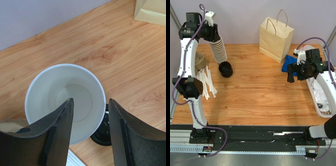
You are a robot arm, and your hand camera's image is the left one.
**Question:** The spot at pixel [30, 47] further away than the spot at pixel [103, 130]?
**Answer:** yes

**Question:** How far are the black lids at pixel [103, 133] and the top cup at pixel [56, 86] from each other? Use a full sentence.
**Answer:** A string stretched from the black lids at pixel [103, 133] to the top cup at pixel [56, 86] would measure 0.202m.

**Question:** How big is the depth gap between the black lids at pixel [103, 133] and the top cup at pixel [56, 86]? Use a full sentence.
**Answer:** Depth-wise, the black lids at pixel [103, 133] exceeds the top cup at pixel [56, 86] by 0.139m.

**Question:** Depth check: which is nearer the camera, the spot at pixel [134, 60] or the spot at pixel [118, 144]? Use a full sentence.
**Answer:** Depth-wise, of the spot at pixel [134, 60] and the spot at pixel [118, 144], the nearer is the spot at pixel [118, 144].

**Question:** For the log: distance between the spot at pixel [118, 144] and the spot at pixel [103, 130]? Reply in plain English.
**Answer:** Straight-line distance, the spot at pixel [118, 144] to the spot at pixel [103, 130]: 0.288m.

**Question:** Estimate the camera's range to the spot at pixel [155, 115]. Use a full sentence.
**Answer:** In camera coordinates, the spot at pixel [155, 115] has a depth of 0.439m.

